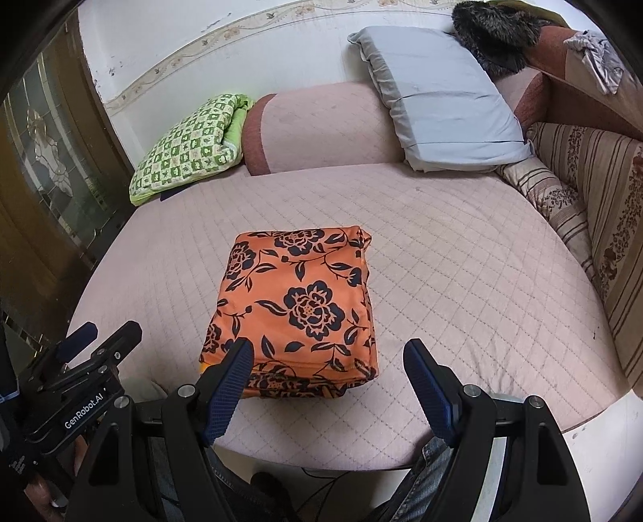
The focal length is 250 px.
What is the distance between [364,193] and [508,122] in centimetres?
45.6

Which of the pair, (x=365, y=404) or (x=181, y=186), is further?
(x=181, y=186)

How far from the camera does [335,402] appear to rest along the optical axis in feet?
0.881

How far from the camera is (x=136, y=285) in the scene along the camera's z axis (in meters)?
0.471

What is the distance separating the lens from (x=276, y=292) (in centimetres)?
31.8

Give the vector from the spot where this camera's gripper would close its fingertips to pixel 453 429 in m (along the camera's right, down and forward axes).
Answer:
(0.043, 0.017, -0.066)

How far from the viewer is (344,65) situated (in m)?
0.634

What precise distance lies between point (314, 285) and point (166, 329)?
30.1cm

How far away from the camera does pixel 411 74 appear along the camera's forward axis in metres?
0.435

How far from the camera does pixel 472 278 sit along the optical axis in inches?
13.30

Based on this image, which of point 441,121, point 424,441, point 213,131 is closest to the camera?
point 424,441

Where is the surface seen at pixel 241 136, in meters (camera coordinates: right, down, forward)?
(-0.265, -0.431, 0.663)

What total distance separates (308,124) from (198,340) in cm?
59.6

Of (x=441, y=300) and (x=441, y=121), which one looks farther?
(x=441, y=121)

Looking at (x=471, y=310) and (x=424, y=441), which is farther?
(x=471, y=310)

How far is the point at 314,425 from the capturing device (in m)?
0.256

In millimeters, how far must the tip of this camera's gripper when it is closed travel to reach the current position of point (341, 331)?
157

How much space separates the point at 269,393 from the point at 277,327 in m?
0.083

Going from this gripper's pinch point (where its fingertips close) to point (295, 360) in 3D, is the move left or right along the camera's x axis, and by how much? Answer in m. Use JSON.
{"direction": "left", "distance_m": 0.035}

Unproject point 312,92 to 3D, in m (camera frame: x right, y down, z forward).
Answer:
(-0.039, -0.539, 0.595)

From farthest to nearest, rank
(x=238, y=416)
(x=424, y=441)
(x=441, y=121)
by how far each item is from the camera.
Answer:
(x=441, y=121) → (x=238, y=416) → (x=424, y=441)

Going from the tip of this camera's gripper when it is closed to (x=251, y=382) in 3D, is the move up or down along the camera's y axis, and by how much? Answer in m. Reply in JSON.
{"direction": "down", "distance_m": 0.091}

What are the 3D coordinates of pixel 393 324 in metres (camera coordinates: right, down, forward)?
(0.092, 0.071, 0.319)

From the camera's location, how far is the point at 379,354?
11.62 inches

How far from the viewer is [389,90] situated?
0.466m

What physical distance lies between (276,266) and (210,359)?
15.7 centimetres

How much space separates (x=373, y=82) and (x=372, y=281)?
0.637 metres
